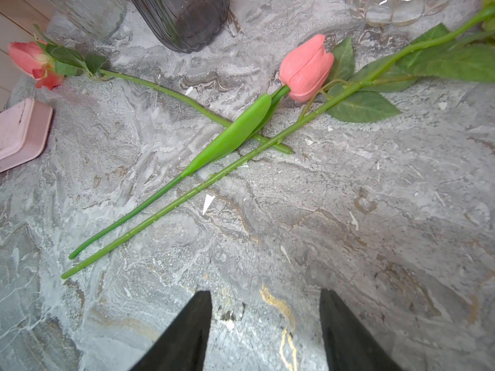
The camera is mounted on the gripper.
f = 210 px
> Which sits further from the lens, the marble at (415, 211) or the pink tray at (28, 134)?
The pink tray
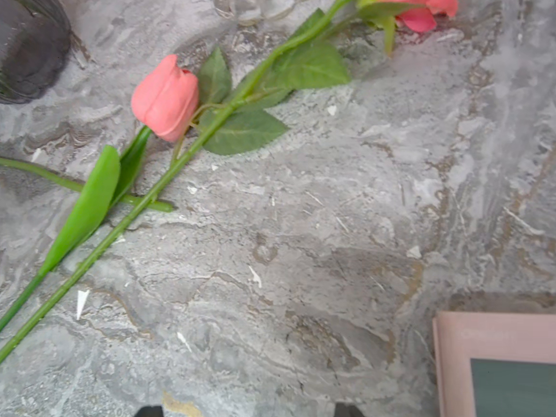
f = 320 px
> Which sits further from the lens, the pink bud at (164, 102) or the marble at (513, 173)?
The pink bud
